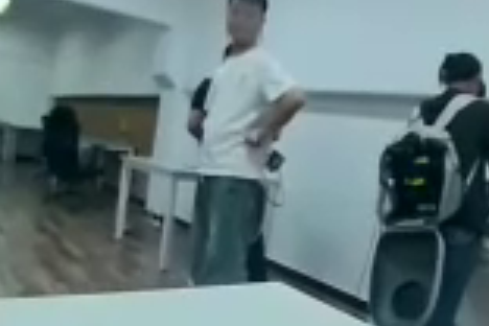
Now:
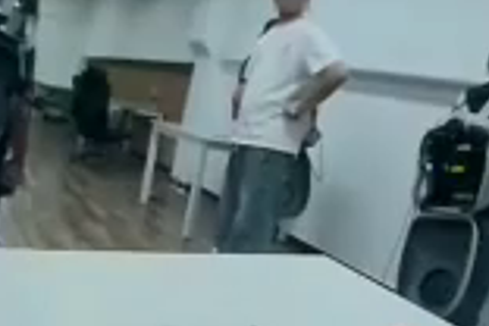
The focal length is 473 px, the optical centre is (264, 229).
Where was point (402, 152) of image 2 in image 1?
[363, 169]
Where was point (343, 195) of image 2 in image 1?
[310, 216]
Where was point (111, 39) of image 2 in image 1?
[77, 76]
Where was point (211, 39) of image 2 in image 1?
[174, 70]
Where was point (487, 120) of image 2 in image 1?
[442, 131]
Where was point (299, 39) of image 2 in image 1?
[254, 67]
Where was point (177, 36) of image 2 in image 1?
[141, 69]
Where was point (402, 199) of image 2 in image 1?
[367, 215]
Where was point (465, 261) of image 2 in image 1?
[434, 271]
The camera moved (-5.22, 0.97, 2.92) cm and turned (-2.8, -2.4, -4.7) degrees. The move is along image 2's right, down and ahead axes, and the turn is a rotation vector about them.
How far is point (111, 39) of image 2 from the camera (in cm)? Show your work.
In image 1: (77, 76)
Lens distortion: too large to triangulate
Depth: about 532.6 cm
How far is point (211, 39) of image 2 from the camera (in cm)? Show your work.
In image 1: (174, 70)
Lens distortion: too large to triangulate
Depth: about 461.4 cm
